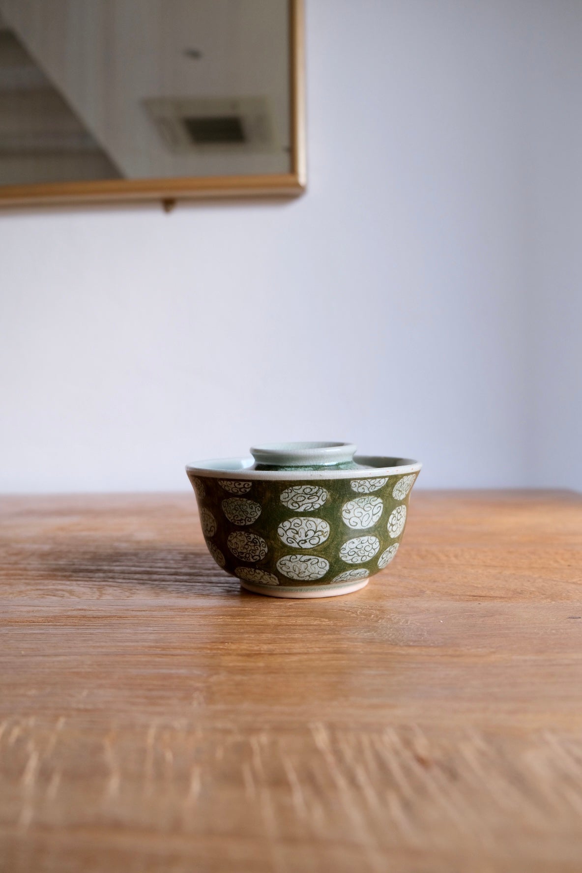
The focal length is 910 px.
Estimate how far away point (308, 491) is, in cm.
42.7
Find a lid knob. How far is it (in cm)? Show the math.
Location: (303, 454)
Edges: (251, 454), (353, 453)
Apparent span = √((353 - 251)² + (454 - 453)²) = 102 px
Real span ≈ 5.1 cm
Depth = focal length · real span / apparent span = 910 · 5.1 / 102 = 45.5 cm
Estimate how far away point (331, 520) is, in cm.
43.1
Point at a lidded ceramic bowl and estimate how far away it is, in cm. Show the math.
Location: (303, 516)
Edges: (200, 518), (406, 514)
Apparent span = √((406 - 200)² + (518 - 514)²) = 206 px
Real span ≈ 9.9 cm
Depth = focal length · real span / apparent span = 910 · 9.9 / 206 = 43.7 cm
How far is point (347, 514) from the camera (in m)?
0.432
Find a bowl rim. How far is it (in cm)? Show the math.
Location: (303, 474)
Edges: (186, 471), (421, 465)
Apparent span = √((421 - 186)² + (471 - 465)²) = 235 px
Real span ≈ 11.5 cm
Depth = focal length · real span / apparent span = 910 · 11.5 / 235 = 44.5 cm
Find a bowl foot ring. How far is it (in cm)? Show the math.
Location: (305, 590)
Edges: (241, 587), (366, 584)
Apparent span = √((366 - 241)² + (587 - 584)²) = 125 px
Real span ≈ 6.2 cm
Depth = focal length · real span / apparent span = 910 · 6.2 / 125 = 45.1 cm
